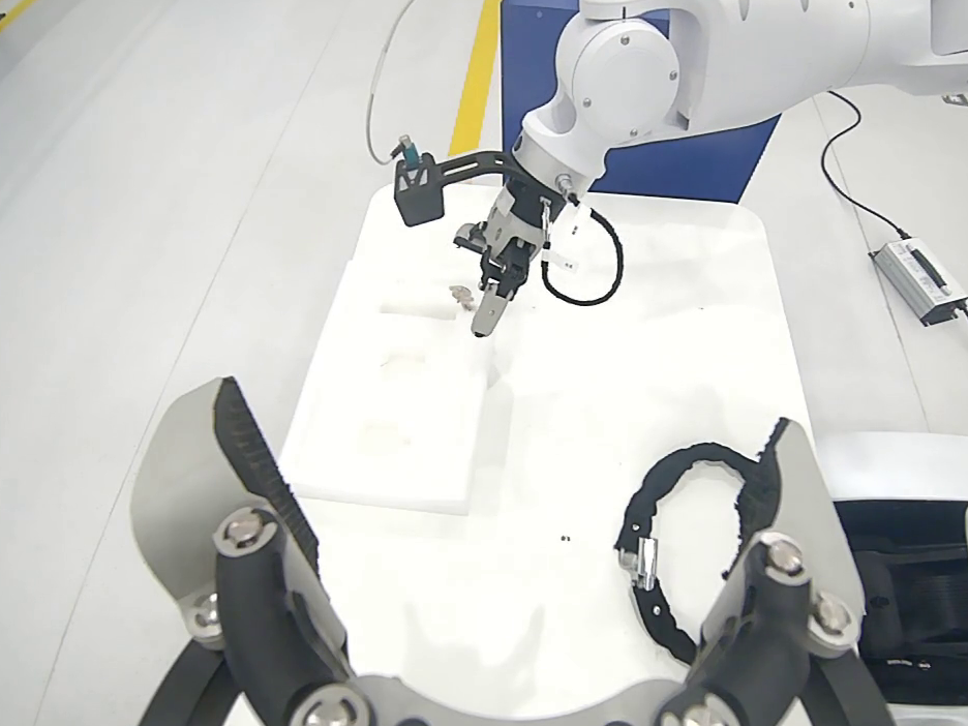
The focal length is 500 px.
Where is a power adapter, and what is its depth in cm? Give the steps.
Location: (907, 264)
Opposite edges: (891, 242), (951, 317)
Apparent span = √((951 − 891)² + (317 − 242)²) = 96 px
True span ≈ 28.7 cm
Distance from the camera = focal length × true span ÷ apparent span = 500 × 28.7 ÷ 96 = 149.5 cm
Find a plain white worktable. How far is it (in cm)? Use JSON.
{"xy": [503, 609], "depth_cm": 47.9}
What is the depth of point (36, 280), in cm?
141.7
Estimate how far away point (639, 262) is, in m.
0.70
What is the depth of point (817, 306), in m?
1.46
